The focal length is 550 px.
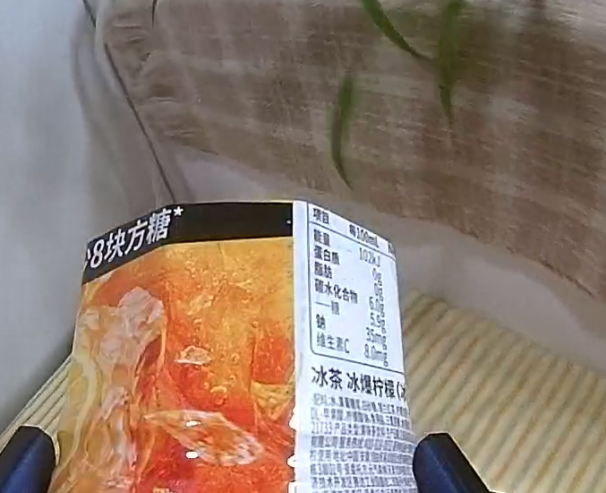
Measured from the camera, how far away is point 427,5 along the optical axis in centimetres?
18.5

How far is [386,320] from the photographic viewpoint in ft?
0.345

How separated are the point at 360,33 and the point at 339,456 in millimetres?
177

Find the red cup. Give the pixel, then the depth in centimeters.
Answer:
(234, 469), 7.5 centimeters

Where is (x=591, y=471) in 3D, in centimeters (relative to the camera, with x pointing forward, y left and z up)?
(20.9, -13.3, -9.6)

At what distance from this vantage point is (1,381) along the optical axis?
0.350 meters

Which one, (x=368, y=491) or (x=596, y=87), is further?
(x=596, y=87)

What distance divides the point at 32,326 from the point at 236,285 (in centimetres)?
32.9

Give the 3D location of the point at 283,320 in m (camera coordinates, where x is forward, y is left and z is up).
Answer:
(0.090, 0.003, -0.012)

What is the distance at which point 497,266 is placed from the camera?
260 mm

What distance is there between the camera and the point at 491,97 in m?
0.197

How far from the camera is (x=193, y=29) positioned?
266 mm

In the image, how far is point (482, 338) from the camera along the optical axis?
26.5 cm

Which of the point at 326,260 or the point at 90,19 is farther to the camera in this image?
the point at 90,19

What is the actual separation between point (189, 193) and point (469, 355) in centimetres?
23.1

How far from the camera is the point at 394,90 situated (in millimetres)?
225

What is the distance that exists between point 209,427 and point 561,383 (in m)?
0.218

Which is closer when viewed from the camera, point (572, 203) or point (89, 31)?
point (572, 203)
